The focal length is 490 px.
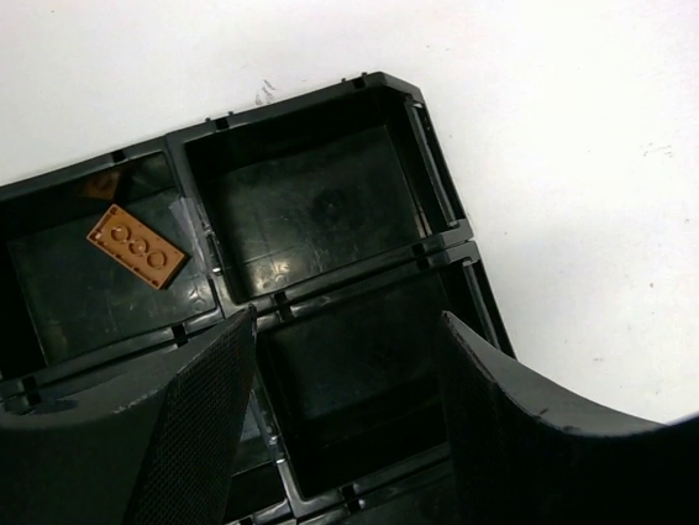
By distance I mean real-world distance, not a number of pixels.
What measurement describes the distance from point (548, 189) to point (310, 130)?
0.20 meters

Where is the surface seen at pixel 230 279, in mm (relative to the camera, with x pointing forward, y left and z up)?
(293, 71, -10)

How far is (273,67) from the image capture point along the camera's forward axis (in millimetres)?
381

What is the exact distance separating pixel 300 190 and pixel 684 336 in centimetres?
33.5

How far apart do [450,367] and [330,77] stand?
1.028ft

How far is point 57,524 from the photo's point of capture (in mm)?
61

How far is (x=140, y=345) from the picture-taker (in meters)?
0.29

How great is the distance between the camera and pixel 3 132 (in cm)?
36.6

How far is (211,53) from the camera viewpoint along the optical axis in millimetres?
379

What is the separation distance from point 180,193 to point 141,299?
0.377 ft

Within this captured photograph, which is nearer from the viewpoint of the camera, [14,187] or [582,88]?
[14,187]

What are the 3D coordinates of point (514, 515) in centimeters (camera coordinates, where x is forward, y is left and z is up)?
(7.3, -2.5, -3.9)

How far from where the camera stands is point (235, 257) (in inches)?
14.20

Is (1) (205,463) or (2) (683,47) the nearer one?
(1) (205,463)

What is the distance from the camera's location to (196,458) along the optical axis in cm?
10.1

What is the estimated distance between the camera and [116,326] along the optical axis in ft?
1.18

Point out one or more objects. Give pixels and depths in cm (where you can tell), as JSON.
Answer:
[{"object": "black tray", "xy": [446, 227]}, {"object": "flat brown brick", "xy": [136, 246], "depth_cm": 35.5}]
